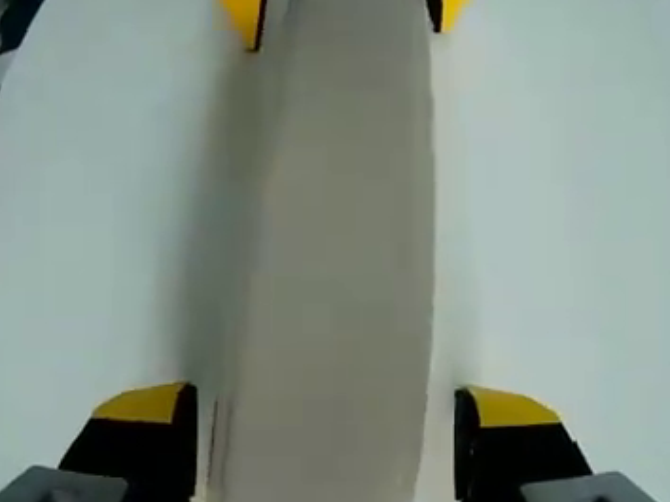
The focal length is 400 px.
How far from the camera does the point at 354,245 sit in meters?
0.107

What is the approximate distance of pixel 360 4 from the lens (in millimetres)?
130

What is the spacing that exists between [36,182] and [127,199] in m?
0.055

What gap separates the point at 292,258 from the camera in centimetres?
10.4

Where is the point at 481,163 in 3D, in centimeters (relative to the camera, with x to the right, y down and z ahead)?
(5.8, -3.3, 14.7)

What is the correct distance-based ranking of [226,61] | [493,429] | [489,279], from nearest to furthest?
[493,429]
[489,279]
[226,61]

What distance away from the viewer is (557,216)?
0.465ft

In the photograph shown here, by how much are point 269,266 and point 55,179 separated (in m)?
0.117

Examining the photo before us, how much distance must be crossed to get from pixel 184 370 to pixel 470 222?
0.374 ft

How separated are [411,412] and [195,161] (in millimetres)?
116

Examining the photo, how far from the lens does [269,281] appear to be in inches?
4.03

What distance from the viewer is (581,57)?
16.4 centimetres

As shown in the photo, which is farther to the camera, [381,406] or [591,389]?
[591,389]

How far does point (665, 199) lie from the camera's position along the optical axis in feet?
0.475

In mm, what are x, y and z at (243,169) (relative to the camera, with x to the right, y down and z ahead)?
(-34, -30, 144)

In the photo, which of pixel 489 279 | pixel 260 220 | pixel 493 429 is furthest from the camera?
pixel 489 279

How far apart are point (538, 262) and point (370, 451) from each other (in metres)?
0.093

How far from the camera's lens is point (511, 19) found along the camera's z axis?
0.169m

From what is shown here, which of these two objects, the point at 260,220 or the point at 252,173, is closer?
the point at 260,220

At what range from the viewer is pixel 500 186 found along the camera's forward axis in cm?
14.4

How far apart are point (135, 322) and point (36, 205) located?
75 mm

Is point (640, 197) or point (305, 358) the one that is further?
point (640, 197)

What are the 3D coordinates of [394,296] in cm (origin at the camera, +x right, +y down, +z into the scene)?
(1.6, 1.2, 10.4)
